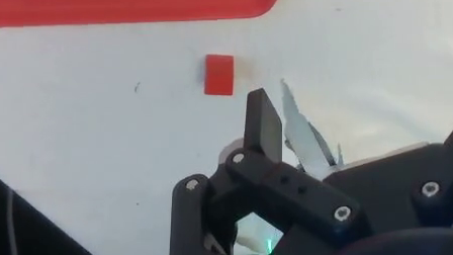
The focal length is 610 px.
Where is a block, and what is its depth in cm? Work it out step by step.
Pixel: (219, 66)
Edges: (219, 55), (219, 95)
Span in pixels = 95 - 55 = 40 px
Actual span ≈ 4.1 cm
Distance = focal length * actual span / span in pixels = 610 * 4.1 / 40 = 62.5 cm
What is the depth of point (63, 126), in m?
0.691
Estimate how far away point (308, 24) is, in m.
0.603
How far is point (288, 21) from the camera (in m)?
0.598
